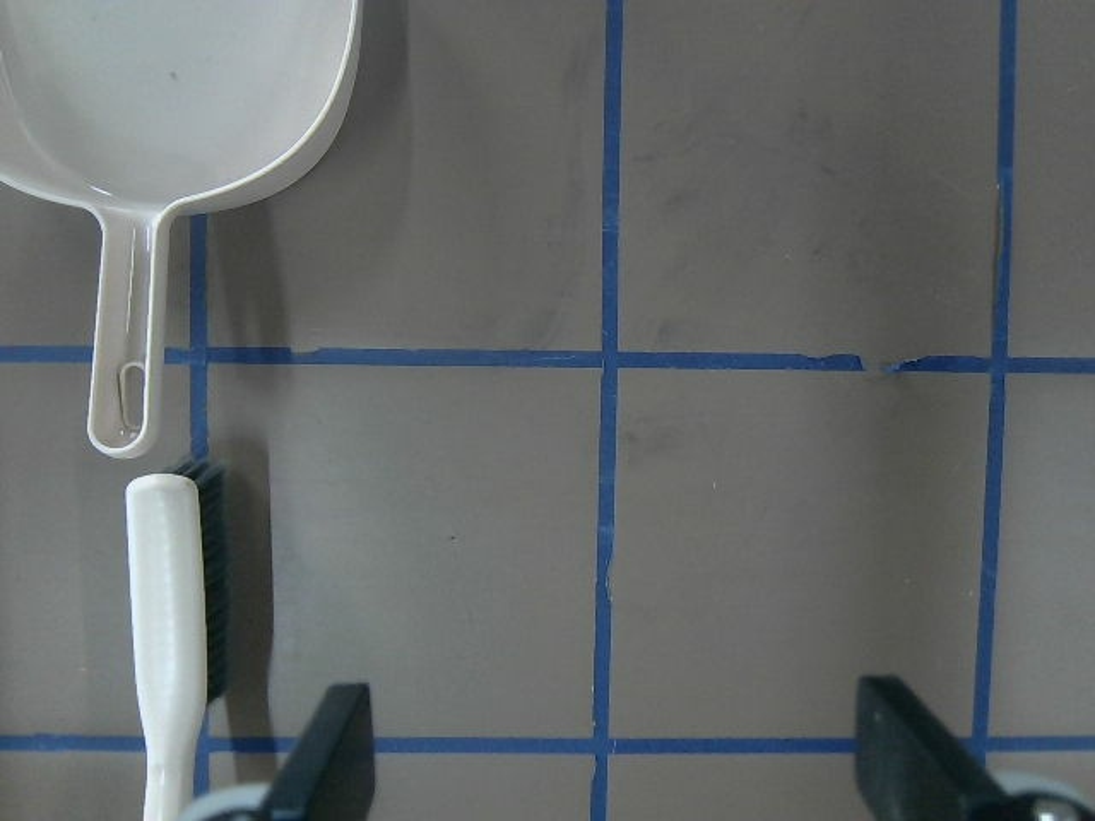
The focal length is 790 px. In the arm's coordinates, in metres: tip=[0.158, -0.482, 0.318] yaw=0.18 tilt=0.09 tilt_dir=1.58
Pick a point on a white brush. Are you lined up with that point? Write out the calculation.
White brush: at (170, 633)
Where the gripper would land: (565, 506)
Error right in the image ~ -0.218 m
Error up in the image ~ -0.058 m
Image right, in the arm's axes = (cos(yaw), sin(yaw)) = (cos(0.18), sin(0.18)) = (0.984, 0.179)
Image up, in the arm's axes = (-sin(yaw), cos(yaw)) = (-0.179, 0.984)
Move = error right * image right + error up * image up = -0.218 * (0.984, 0.179) + (-0.058) * (-0.179, 0.984) = (-0.204, -0.096) m
New position = tip + move = (0.158, -0.482) + (-0.204, -0.096) = (-0.046, -0.578) m
Length of the move = sqrt((-0.204)**2 + (-0.096)**2) = 0.225 m
Lined up (within 0.02 m)? 0.225 >= 0.02, so no
